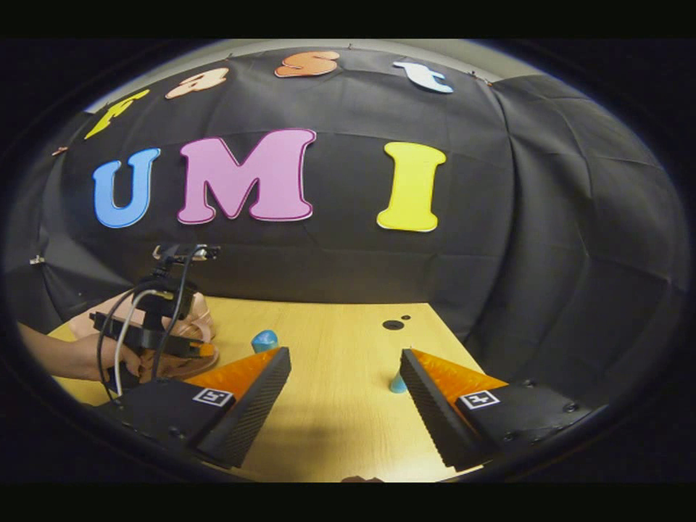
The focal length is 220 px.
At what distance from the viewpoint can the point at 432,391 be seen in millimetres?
79

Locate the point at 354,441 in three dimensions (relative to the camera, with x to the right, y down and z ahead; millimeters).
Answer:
(10, 255, 179)

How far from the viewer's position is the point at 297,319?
0.517 m

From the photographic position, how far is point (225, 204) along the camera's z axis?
0.452 meters

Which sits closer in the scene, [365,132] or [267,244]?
[365,132]

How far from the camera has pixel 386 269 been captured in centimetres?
57.6

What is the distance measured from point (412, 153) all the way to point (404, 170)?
0.059 m

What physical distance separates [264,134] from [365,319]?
0.570 metres

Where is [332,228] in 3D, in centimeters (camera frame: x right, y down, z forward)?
(-3.6, -8.7, 51.5)

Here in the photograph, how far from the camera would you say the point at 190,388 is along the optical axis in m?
0.058

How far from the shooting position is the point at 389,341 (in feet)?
1.413

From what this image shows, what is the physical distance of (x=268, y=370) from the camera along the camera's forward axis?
10.0cm

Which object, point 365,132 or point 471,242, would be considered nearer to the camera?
point 365,132

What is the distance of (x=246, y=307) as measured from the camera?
56.3cm

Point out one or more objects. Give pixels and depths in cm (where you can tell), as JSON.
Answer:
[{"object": "suitcase", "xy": [197, 322]}, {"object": "bottle cap", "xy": [264, 339], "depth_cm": 26.3}]

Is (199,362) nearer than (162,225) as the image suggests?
Yes

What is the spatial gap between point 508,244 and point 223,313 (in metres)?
0.903

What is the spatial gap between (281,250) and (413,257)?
340 mm
